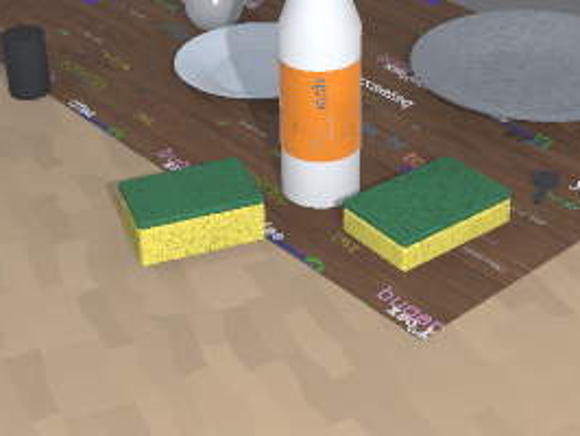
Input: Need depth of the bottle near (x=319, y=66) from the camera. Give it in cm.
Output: around 84.1cm
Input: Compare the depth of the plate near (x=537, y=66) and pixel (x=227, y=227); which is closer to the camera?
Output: pixel (x=227, y=227)
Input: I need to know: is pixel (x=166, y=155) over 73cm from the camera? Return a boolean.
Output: true
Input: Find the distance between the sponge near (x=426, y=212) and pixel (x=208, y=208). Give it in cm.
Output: around 15.3cm
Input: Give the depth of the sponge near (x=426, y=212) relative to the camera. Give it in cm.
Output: around 85.3cm
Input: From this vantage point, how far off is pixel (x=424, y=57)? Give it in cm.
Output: around 106.9cm
